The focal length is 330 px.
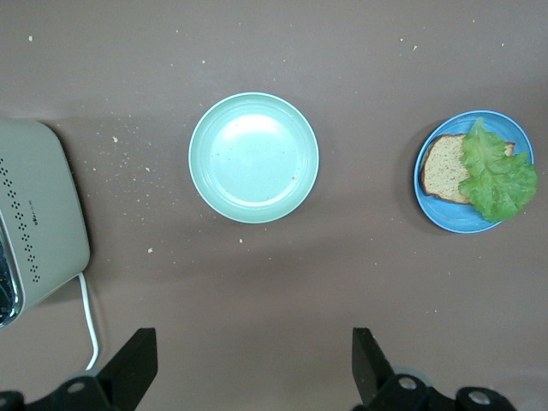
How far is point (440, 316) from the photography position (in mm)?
603

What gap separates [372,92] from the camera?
0.519 meters

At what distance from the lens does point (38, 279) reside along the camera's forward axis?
0.398 meters

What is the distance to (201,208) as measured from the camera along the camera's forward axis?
540 mm

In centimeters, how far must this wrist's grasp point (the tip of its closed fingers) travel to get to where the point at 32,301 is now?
36.6

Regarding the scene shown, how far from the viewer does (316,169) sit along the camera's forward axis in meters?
0.518

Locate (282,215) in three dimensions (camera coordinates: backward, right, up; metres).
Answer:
(-0.529, 0.009, -0.010)

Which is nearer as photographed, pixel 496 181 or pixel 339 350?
pixel 496 181

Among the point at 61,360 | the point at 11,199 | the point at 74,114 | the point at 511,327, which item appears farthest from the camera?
the point at 511,327

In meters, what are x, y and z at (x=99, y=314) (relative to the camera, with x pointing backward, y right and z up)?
(-0.565, -0.303, -0.181)

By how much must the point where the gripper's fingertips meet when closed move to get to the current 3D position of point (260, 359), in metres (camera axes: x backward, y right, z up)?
(-0.436, -0.019, -0.210)

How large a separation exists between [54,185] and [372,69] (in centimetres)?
49.4

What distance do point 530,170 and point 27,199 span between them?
716 millimetres

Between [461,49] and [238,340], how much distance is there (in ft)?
1.993

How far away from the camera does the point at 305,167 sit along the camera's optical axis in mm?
526

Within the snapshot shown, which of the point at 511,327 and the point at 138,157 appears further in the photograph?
the point at 511,327

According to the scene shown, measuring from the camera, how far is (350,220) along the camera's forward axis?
0.558m

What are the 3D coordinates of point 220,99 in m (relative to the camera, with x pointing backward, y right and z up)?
(-0.508, -0.086, 0.168)

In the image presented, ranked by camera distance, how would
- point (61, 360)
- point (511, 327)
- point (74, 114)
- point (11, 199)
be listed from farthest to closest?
point (511, 327), point (61, 360), point (74, 114), point (11, 199)

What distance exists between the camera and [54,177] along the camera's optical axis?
457 mm

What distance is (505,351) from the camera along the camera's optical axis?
0.626 meters

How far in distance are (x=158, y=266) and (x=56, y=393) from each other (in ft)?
1.552

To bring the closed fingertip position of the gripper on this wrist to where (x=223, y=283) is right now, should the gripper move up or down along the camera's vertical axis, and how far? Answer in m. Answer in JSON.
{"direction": "down", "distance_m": 0.065}

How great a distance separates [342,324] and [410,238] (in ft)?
0.642

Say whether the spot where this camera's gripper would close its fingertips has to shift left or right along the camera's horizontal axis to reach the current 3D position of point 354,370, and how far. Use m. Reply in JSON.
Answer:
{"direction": "right", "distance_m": 0.044}

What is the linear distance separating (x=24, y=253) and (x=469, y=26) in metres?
0.692

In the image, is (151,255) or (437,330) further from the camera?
(437,330)
